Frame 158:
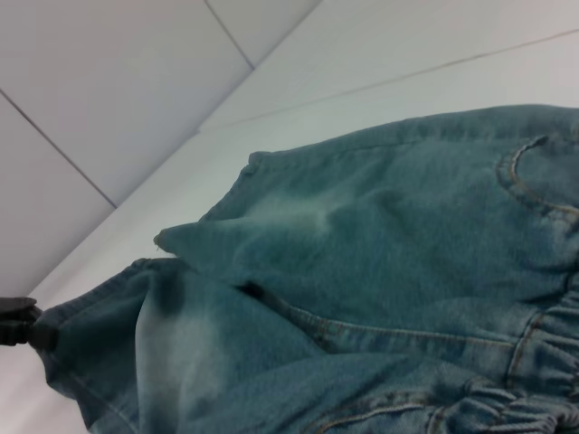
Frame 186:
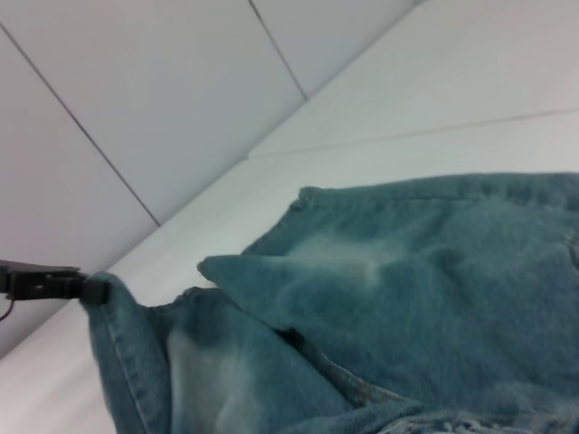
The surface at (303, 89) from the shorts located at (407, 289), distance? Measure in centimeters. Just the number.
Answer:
78
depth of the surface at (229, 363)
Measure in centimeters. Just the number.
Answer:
43
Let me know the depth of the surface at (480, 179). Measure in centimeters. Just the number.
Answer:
45
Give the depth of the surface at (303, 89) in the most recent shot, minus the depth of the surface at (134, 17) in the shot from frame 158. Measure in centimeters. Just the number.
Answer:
16
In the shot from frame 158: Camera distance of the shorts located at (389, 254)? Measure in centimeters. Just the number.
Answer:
35
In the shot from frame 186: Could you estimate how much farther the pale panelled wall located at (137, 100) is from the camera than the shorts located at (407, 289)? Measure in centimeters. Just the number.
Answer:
53
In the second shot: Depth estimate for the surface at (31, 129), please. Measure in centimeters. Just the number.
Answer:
81
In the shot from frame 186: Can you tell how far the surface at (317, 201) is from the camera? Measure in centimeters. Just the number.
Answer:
62
